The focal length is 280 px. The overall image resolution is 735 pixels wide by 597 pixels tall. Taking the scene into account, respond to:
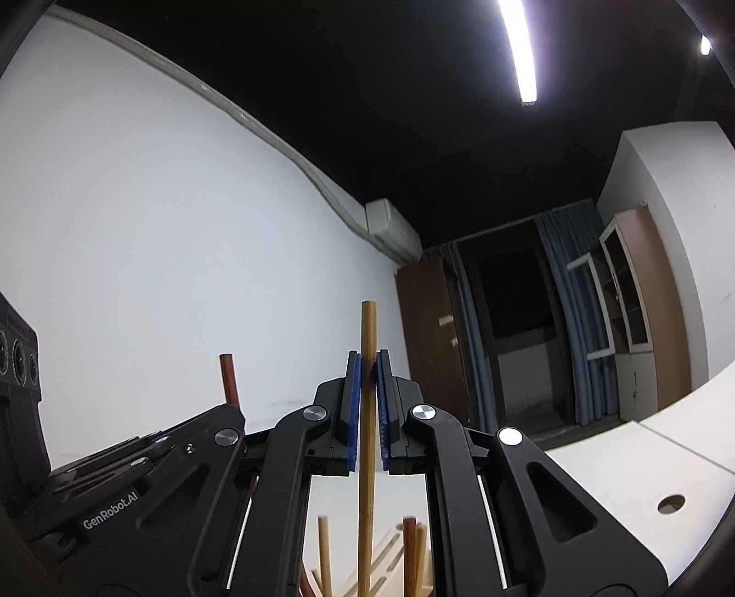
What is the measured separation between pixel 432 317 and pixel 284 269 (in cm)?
138.4

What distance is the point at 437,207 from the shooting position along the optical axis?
2655 mm

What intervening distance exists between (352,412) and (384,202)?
90.58 inches

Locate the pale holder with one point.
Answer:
[381,556]

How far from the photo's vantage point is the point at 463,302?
2.951 meters

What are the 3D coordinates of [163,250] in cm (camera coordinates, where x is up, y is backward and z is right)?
(12.3, -68.7, -60.8)

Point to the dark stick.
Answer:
[228, 377]

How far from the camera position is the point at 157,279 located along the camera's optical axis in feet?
2.126

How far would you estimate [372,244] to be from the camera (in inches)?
88.57

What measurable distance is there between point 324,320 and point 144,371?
0.903m

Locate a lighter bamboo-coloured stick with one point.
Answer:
(369, 331)

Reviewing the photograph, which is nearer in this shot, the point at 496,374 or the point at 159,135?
the point at 159,135

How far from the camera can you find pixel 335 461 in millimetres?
73

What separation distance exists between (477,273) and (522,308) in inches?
26.24

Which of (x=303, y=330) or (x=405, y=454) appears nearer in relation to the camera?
(x=405, y=454)

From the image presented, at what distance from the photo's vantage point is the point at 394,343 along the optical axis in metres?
2.065

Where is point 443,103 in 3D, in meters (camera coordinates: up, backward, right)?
(1.297, -1.593, 0.535)

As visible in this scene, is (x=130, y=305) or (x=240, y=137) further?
(x=240, y=137)

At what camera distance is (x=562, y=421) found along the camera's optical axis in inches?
89.72

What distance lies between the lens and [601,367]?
6.443ft
